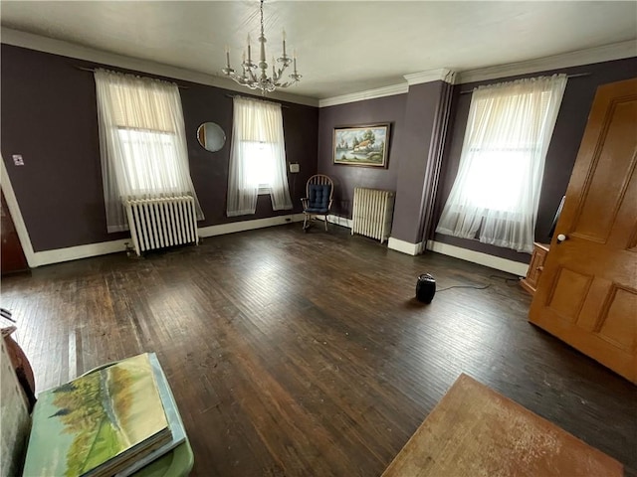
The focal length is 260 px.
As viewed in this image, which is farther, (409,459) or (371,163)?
(371,163)

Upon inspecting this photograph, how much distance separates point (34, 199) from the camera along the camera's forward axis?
312cm

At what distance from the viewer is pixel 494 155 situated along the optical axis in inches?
131

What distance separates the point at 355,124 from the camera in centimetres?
493

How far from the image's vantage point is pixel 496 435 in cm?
92

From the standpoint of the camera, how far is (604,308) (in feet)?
6.29

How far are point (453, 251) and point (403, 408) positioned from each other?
2.98 meters

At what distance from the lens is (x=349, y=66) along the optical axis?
3361mm

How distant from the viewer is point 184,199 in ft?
13.0

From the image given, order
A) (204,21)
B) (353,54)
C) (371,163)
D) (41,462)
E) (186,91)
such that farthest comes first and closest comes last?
(371,163)
(186,91)
(353,54)
(204,21)
(41,462)

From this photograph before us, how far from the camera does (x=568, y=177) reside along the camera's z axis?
291 cm

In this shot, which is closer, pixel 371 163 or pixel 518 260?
pixel 518 260

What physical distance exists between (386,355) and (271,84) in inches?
97.6

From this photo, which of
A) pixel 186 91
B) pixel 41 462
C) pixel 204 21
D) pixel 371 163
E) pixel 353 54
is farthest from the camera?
pixel 371 163

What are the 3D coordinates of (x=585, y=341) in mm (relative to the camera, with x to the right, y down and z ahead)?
(2059, 794, 2033)

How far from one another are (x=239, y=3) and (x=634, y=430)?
3812mm

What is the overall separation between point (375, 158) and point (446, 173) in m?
1.27

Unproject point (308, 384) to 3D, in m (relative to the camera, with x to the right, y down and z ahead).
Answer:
(-0.07, 0.97, 1.76)

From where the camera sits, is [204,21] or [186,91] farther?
[186,91]

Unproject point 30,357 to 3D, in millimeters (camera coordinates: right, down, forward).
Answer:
(-2071, 855, 1897)

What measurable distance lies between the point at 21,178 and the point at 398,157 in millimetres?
4924

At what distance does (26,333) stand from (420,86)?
4920 millimetres

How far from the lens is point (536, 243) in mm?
2896
